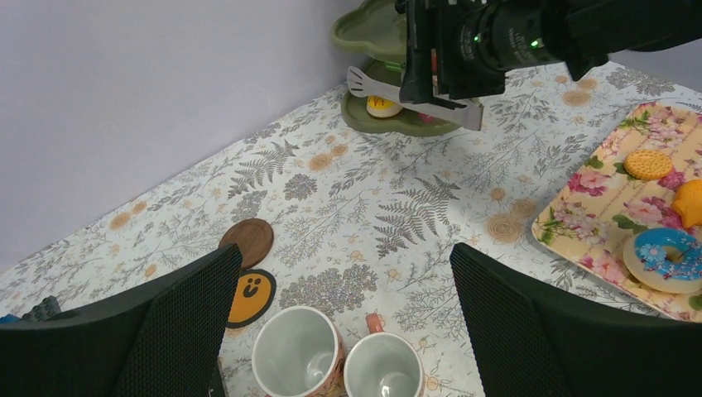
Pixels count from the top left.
Measured along the approach axis, the fingertips are short of the blue donut by one hundred twenty-four millimetres.
Straight-line range from the fingertips to the tray at (586, 225): three hundred ninety-four millimetres.
To center on the blue donut, the arm must translate right.
